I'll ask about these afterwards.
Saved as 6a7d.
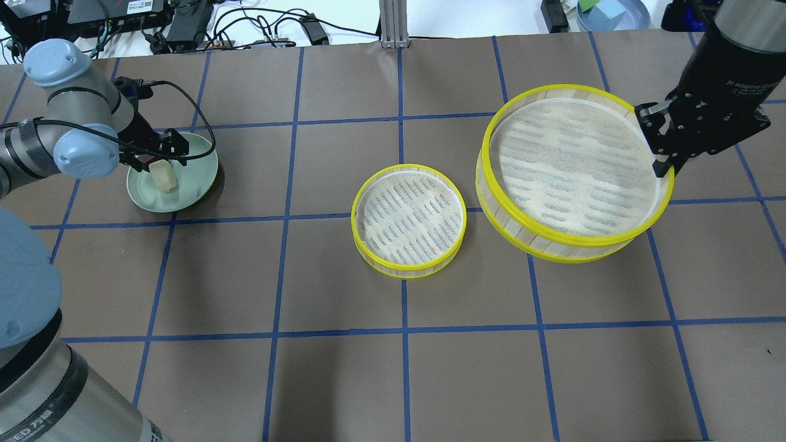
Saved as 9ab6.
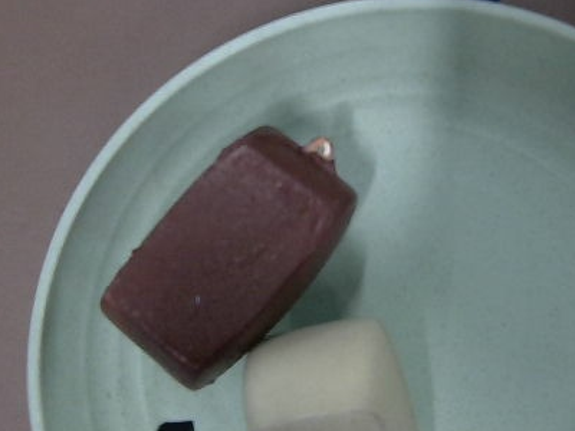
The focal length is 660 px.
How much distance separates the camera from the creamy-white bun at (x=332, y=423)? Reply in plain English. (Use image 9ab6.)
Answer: 14.6 cm.
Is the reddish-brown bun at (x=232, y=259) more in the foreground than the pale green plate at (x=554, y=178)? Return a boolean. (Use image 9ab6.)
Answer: True
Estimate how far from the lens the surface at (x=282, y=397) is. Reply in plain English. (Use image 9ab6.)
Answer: Roughly 14.8 cm from the viewpoint.
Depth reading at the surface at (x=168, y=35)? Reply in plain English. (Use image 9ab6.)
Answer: 19.4 cm.
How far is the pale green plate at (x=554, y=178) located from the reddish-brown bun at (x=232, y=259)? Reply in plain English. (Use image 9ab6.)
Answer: Around 9.3 cm, point to point.
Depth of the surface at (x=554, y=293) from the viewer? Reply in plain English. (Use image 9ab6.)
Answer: Looks like 18.4 cm.
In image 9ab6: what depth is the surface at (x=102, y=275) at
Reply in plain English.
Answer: The camera is 18.9 cm from the surface at (x=102, y=275).
